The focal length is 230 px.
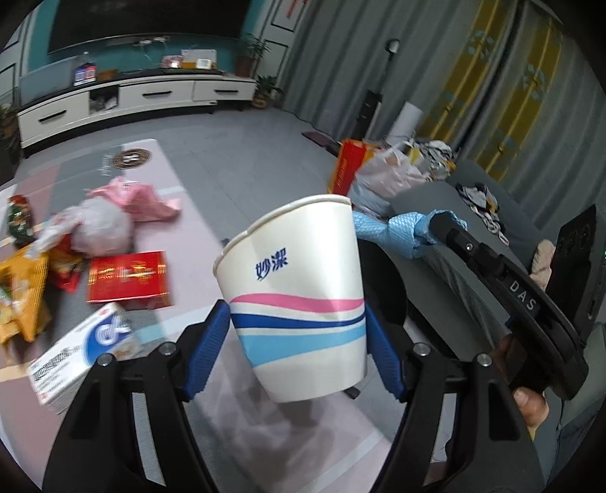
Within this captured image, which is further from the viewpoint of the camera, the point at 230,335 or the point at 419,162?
the point at 419,162

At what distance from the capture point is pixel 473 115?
1112mm

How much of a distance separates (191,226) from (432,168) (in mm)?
1252

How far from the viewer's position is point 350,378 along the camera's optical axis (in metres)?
0.085

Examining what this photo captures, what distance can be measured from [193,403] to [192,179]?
1065 millimetres

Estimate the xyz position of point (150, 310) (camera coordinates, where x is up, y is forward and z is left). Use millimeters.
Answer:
(-66, 194, 143)

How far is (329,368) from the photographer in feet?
0.275

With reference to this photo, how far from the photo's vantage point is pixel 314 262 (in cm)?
9.8

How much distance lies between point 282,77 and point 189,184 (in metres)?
1.990

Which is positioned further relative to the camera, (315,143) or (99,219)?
(315,143)

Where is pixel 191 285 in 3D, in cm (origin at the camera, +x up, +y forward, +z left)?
(-4.4, 23.1, 11.0)

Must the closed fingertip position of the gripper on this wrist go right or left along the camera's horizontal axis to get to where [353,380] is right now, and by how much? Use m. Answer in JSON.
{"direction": "right", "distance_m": 0.025}

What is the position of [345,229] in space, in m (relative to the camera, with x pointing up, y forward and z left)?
(0.007, 0.108, -0.024)

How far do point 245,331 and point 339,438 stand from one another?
0.172 metres

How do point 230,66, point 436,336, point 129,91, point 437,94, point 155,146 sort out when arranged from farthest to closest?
point 230,66 → point 437,94 → point 129,91 → point 436,336 → point 155,146

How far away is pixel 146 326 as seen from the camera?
18.2 cm

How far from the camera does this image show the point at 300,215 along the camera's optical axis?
104mm

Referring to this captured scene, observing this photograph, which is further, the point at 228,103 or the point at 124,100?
the point at 228,103

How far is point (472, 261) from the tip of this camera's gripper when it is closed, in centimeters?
13.3

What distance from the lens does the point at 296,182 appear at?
129.0 cm

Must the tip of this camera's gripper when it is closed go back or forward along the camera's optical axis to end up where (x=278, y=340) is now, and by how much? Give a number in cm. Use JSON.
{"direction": "back", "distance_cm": 3.7}

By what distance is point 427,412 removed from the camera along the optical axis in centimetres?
4.3

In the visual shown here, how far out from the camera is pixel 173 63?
1.287 m

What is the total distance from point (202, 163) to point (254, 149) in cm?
41.4

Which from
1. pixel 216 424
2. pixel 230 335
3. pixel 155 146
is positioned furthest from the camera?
pixel 155 146

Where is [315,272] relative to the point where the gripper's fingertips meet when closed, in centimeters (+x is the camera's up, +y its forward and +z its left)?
(2.3, -3.4, -0.9)

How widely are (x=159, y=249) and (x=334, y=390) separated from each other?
9.72 inches
